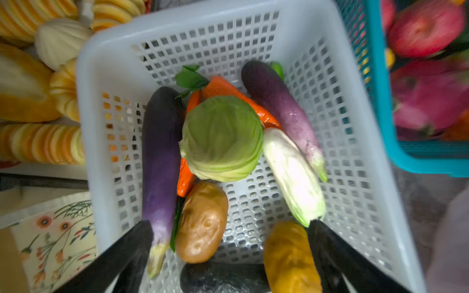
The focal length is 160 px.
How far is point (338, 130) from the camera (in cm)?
17.5
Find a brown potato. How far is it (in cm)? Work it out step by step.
Position in the image: (202, 222)
Edge pixels: (180, 217), (224, 230)
Apparent span = sqrt((224 - 180)**2 + (230 - 217)**2) = 46 px
Actual span ~ 5.6 cm
Depth = focal length * actual span / apparent span = 160 * 5.6 / 46 = 19.5 cm
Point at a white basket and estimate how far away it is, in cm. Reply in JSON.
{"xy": [218, 34], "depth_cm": 18.6}
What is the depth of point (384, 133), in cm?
15.4
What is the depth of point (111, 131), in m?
0.167
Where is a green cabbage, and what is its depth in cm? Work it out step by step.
Position in the image: (220, 144)
Edge pixels: (182, 135), (262, 141)
Apparent span = sqrt((262 - 182)**2 + (141 - 135)**2) = 80 px
Actual span ~ 8.8 cm
Depth = focal length * actual span / apparent span = 160 * 8.8 / 80 = 17.6 cm
